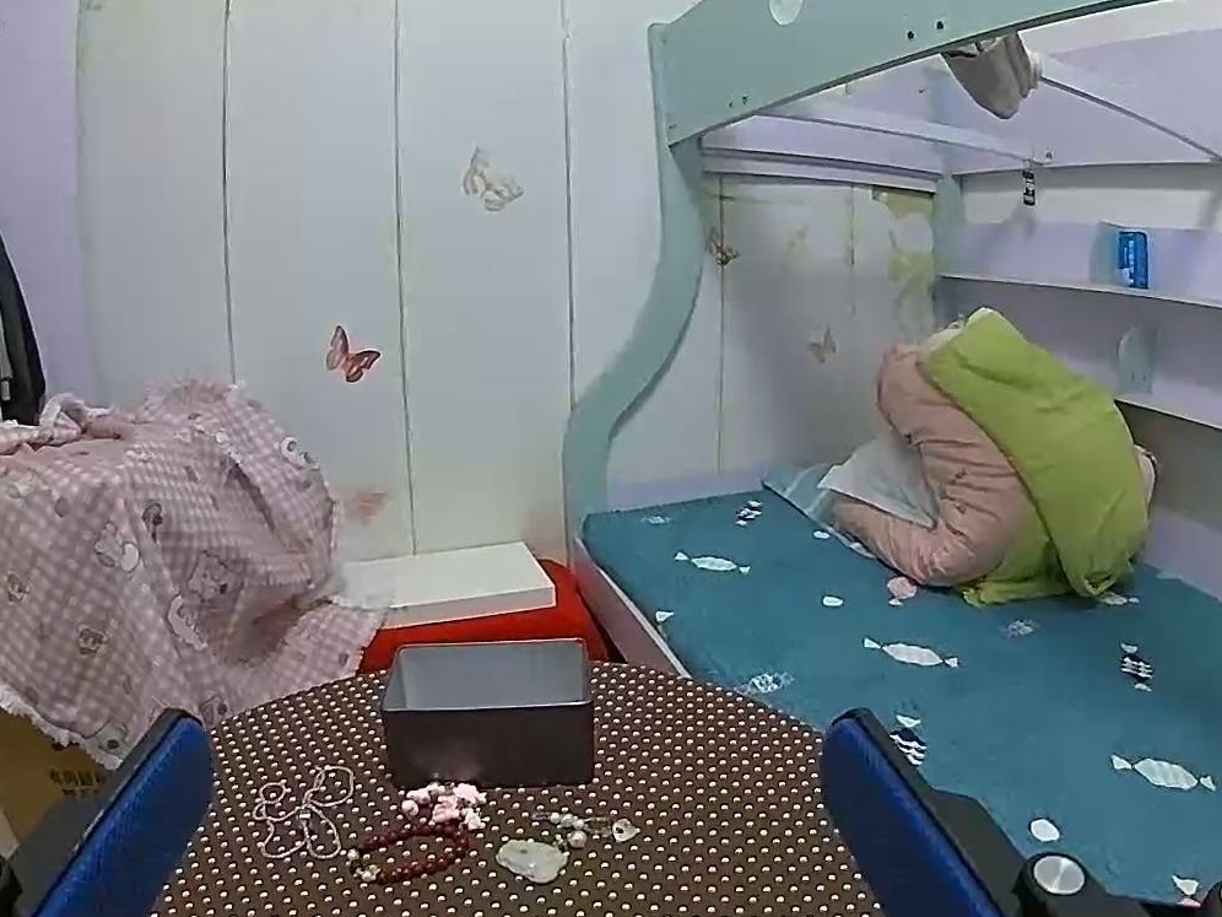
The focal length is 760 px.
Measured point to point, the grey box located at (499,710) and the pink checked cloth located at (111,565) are 0.720 m apart.
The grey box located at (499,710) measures 0.140 m across.
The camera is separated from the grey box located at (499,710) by 0.484 m.
